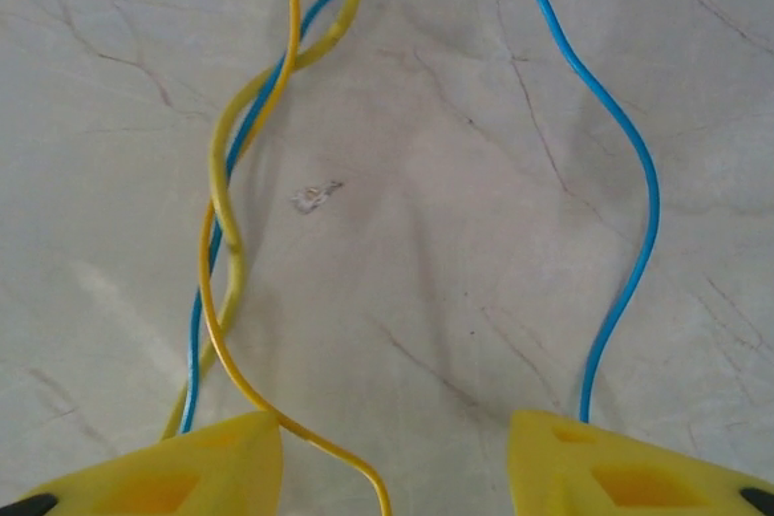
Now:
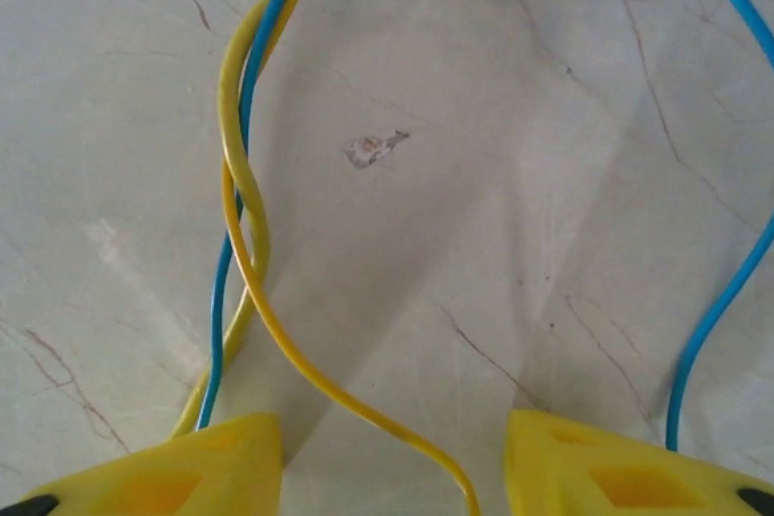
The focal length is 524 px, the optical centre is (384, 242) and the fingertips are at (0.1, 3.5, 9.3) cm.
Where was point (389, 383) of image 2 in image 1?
[341, 389]
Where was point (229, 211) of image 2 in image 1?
[203, 256]
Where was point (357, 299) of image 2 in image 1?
[309, 321]
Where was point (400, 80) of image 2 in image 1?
[332, 139]
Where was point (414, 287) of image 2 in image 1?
[356, 308]
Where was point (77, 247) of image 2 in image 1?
[70, 296]
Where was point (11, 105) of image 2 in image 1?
[5, 180]
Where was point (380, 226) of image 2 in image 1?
[324, 260]
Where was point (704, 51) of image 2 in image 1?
[579, 99]
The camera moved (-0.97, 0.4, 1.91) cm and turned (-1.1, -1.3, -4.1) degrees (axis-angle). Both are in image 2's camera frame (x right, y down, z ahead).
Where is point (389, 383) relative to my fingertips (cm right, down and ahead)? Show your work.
Match in image 1: (341, 389)
Lens distortion: small
Without the rotation = (341, 389) rotated by (1.1, 1.3, 4.1) degrees = (343, 375)
Parallax in x = 343 - 389 = -46 px
Pixels from centre = 343 - 384 = -41 px
Depth = (focal length * move right - pixels from centre * move ahead) / parallax = (524 * (-0.97) - (-41) * 1.91) / (-46) = (-508.28 - (-78.31)) / (-46) = -429.97 / (-46) = 9.3 cm
Right of the camera = (x - centre x) * depth / focal length = (389 - 384) * 9.3 / 524 = 0.1 cm
Down from the camera = (y - centre y) * depth / focal length = (383 - 242) * 9.3 / 524 = 2.5 cm
From the fingertips = (right, down, depth) - fingertips = (0.1, 2.5, 9.3) - (0.1, 3.5, 9.3) = (0.0, -1.0, 0.0) cm
Between the fingers? yes
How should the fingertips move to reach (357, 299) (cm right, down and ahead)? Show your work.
Match in image 1: (309, 321)
Lens distortion: small
Without the rotation = (309, 321) rotated by (1.1, 1.3, 4.1) degrees = (316, 305)
Parallax in x = 316 - 357 = -41 px
Pixels from centre = 316 - 384 = -68 px
Depth = (focal length * move right - pixels from centre * move ahead) / parallax = (524 * (-0.97) - (-68) * 1.91) / (-41) = (-508.28 - (-129.88)) / (-41) = -378.4 / (-41) = 9.2 cm
Right of the camera = (x - centre x) * depth / focal length = (357 - 384) * 9.2 / 524 = -0.5 cm
Down from the camera = (y - centre y) * depth / focal length = (299 - 242) * 9.2 / 524 = 1.0 cm
From the fingertips = (right, down, depth) - fingertips = (-0.5, 1.0, 9.2) - (0.1, 3.5, 9.3) = (-0.6, -2.5, -0.1) cm
Between the fingers? no
